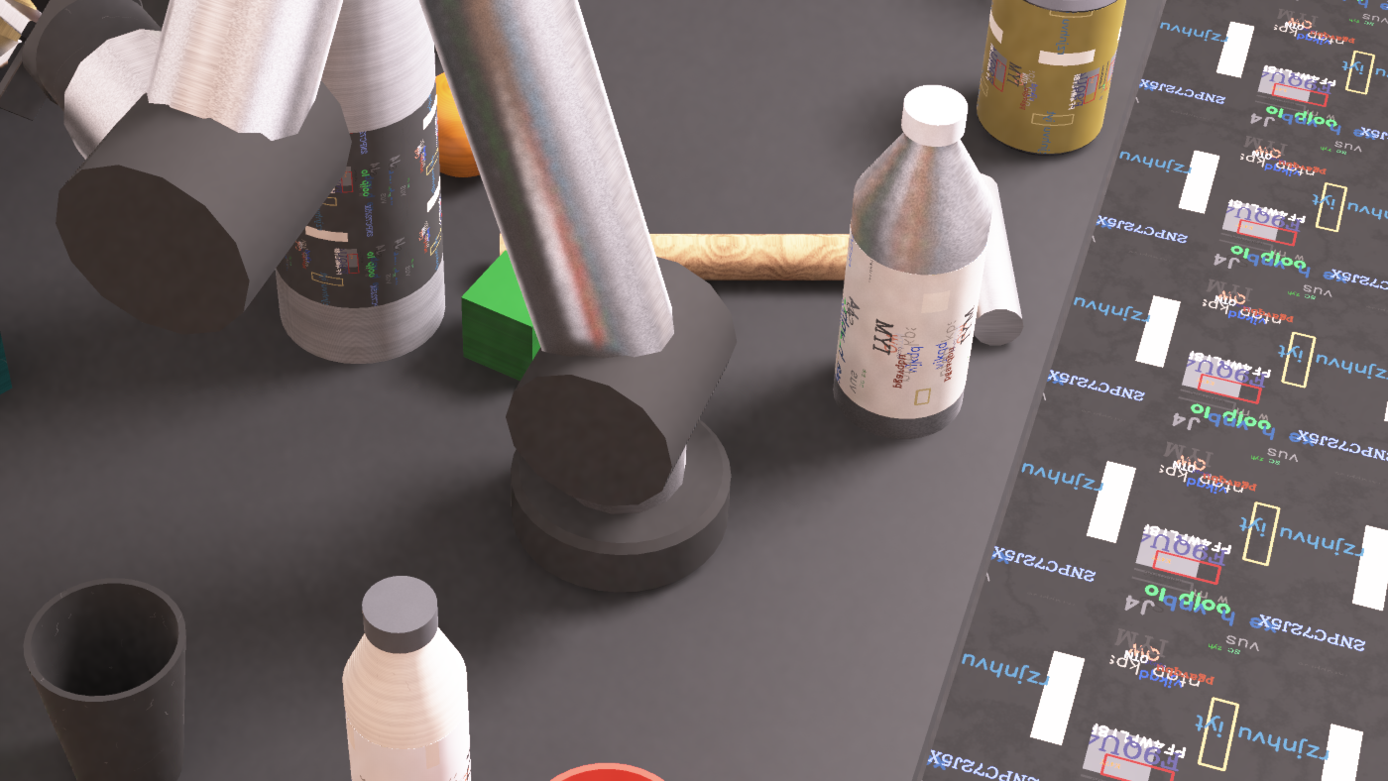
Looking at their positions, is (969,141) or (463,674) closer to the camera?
(463,674)

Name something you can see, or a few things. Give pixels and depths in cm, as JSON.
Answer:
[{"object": "cup", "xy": [111, 659], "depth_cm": 113.8}]

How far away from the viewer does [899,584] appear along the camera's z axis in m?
1.245

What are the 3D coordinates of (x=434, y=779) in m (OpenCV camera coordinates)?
(-0.108, 0.163, 1.071)

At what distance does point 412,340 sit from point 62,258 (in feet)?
0.673

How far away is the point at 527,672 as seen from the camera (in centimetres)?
119.8

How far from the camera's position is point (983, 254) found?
1.250 meters

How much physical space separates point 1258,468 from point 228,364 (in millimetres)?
1348

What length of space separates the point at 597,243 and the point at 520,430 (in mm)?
113

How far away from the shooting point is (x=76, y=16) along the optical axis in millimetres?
1047

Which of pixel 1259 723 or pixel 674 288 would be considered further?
pixel 1259 723

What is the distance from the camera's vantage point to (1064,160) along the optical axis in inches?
58.21

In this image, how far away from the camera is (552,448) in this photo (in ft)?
3.889

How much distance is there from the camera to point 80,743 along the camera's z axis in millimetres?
1096

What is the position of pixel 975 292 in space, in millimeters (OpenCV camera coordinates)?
(139, -48, 1264)

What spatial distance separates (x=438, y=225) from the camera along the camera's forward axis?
4.326ft

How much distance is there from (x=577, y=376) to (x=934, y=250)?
0.635 ft

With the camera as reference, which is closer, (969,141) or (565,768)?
(565,768)
